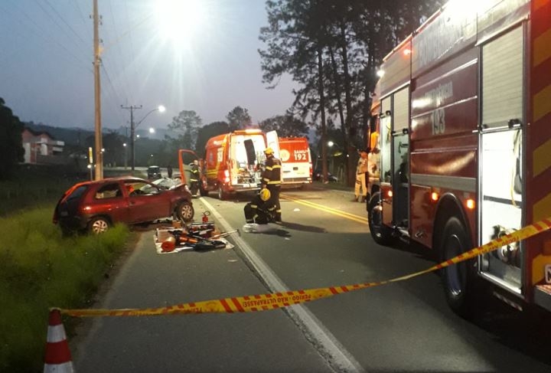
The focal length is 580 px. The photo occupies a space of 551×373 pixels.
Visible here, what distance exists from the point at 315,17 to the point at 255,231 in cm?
2413

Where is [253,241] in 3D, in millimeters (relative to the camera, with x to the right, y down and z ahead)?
(-463, 1171, 12219)

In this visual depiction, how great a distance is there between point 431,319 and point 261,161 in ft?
56.6

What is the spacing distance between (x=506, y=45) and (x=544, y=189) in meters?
1.32

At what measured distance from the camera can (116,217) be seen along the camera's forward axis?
13758mm

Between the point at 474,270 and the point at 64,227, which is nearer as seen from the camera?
the point at 474,270

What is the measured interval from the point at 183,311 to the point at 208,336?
1.49m

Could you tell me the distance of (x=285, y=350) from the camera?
17.1 feet

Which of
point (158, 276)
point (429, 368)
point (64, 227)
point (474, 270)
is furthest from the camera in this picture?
point (64, 227)

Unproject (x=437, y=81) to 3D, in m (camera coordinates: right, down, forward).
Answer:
(1.94, -1.26, 6.90)

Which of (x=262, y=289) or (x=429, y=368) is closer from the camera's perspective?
(x=429, y=368)

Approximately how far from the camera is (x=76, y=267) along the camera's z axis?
8.69 m

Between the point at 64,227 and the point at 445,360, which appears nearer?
the point at 445,360

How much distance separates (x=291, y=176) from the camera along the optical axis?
1147 inches

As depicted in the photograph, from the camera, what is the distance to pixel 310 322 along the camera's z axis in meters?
6.11

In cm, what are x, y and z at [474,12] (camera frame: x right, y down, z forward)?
(197, -172, 570)

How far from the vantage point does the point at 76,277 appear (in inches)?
314

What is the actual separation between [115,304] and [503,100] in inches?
197

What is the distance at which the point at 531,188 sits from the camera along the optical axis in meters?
4.50

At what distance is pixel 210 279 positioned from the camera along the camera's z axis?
333 inches

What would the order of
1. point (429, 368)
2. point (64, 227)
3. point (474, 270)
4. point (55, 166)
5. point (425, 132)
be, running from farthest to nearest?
point (55, 166)
point (64, 227)
point (425, 132)
point (474, 270)
point (429, 368)

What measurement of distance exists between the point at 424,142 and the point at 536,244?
3.08 meters

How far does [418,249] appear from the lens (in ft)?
34.6
